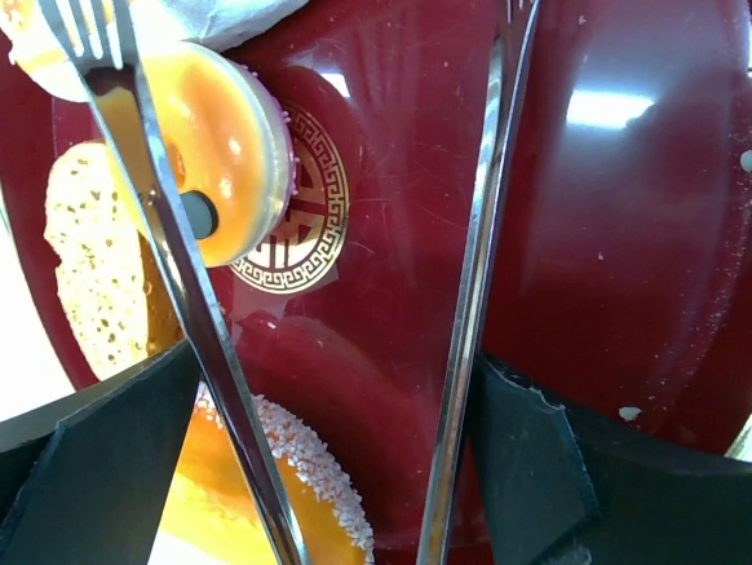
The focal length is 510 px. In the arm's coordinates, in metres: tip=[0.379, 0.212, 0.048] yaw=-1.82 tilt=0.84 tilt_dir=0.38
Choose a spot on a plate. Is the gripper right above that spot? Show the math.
Plate: pixel (633, 238)
Spot straight below the gripper: (327, 354)
Offset right in the picture ≈ 0.073 m
Offset up in the picture ≈ 0.038 m
Picture right, in the arm's axes = (cos(yaw), sin(yaw)) = (cos(-1.82), sin(-1.82)) = (-0.247, -0.969)
Picture up, in the arm's axes = (-sin(yaw), cos(yaw)) = (0.969, -0.247)
Move = offset right × picture right + offset up × picture up = 0.073 × (-0.247, -0.969) + 0.038 × (0.969, -0.247) = (0.019, -0.080) m
Goal = tip + move = (0.379, 0.212) + (0.019, -0.080) = (0.398, 0.132) m
Distance to move = √(0.019² + (-0.080)²) = 0.082 m
Lined up (within 0.02 m)? 0.082 ≥ 0.02, so no
